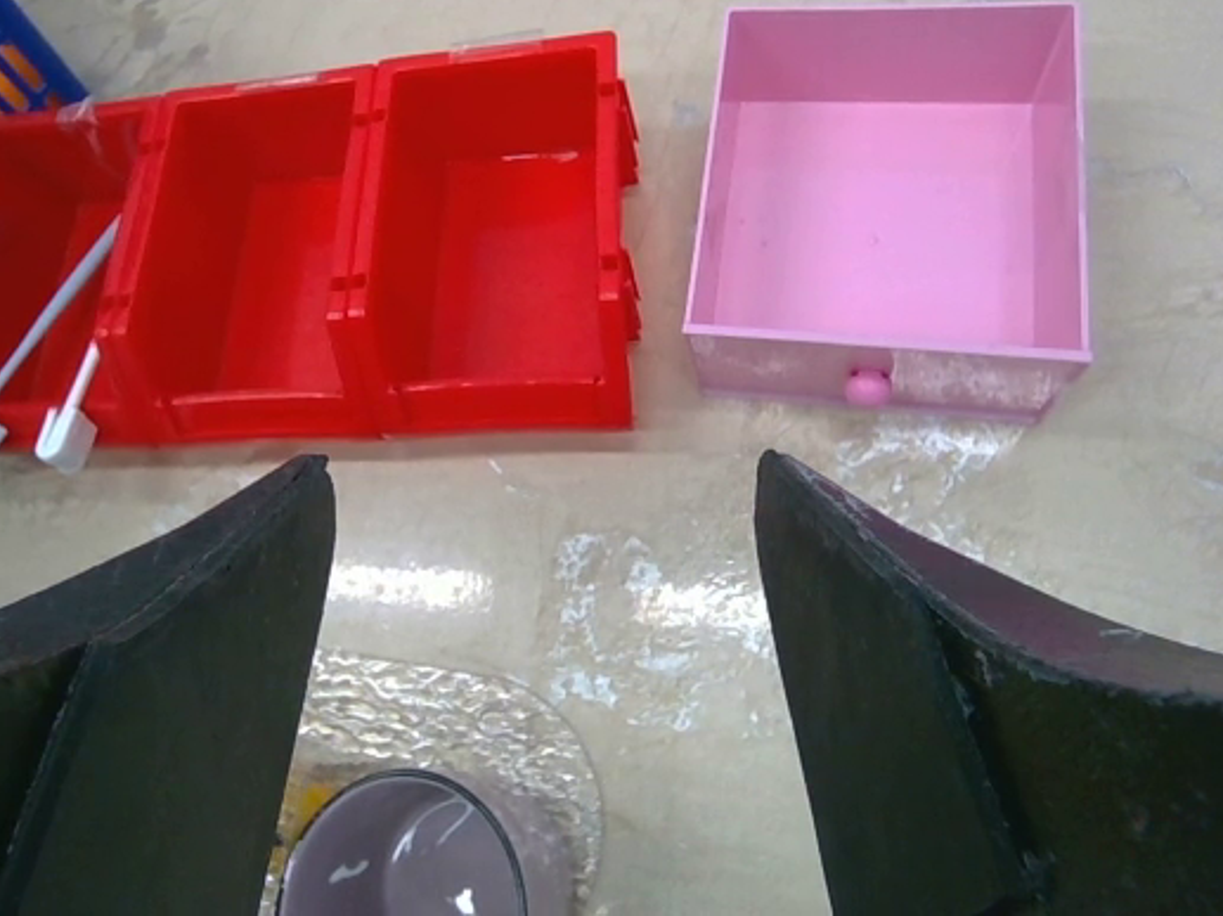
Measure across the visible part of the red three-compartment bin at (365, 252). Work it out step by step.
Real size ≈ 17.9 cm
Opposite edges: (266, 81), (279, 434)
Size in the image = √((279 − 266)² + (434 − 81)²) = 353 px
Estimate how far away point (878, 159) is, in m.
0.460
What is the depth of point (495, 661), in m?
0.416
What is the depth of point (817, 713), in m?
0.113
